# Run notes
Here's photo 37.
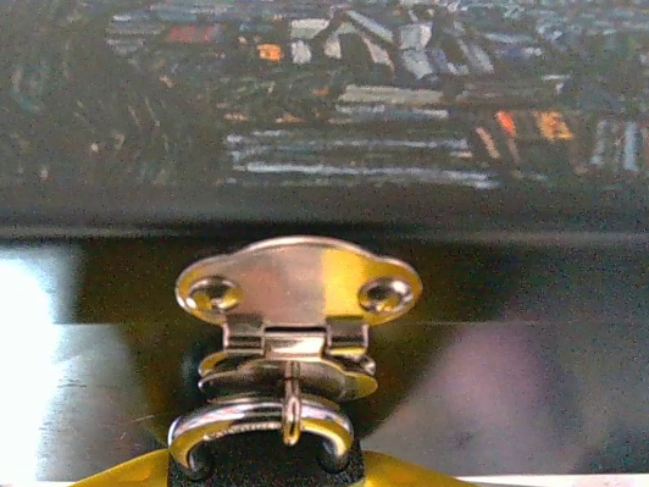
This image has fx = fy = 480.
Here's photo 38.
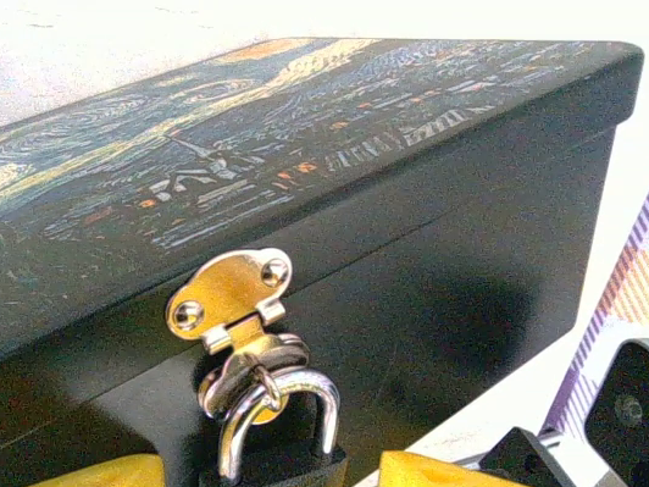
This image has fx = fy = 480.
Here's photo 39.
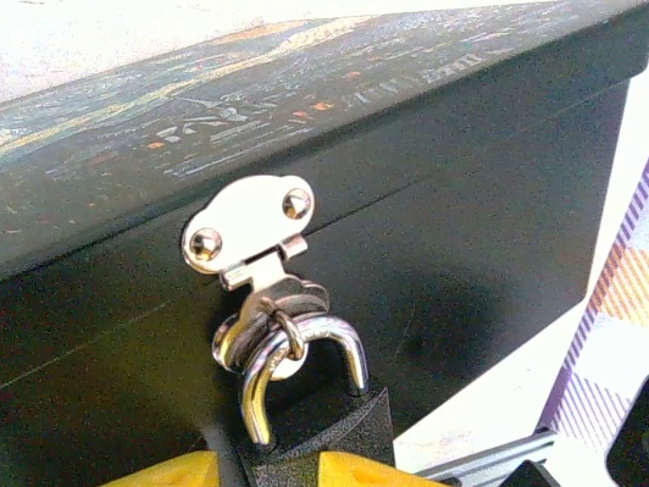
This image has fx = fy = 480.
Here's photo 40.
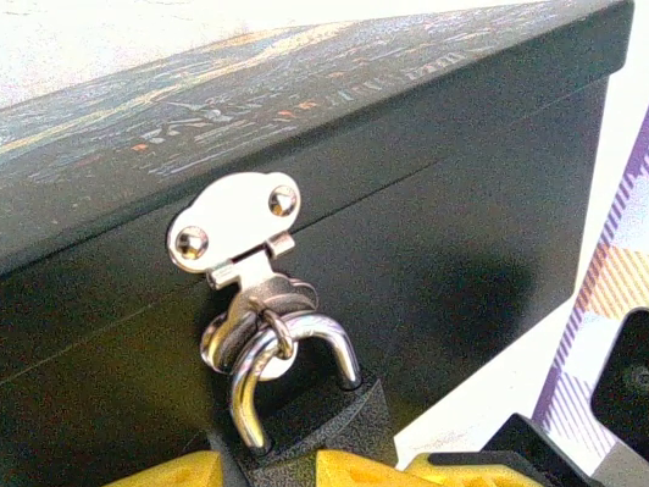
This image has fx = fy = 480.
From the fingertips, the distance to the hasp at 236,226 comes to 5.1 cm.
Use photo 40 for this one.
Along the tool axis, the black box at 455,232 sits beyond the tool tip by 3.2 cm.
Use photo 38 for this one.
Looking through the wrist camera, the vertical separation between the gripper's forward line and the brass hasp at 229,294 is 3.8 cm up.
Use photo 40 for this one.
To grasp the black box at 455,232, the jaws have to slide right.
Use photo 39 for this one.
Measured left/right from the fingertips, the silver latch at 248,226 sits 0.3 cm left.
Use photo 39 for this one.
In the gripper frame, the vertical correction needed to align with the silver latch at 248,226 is 5.0 cm up.
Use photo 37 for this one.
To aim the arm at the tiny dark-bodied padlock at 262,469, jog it 0.1 cm left and 1.8 cm up.
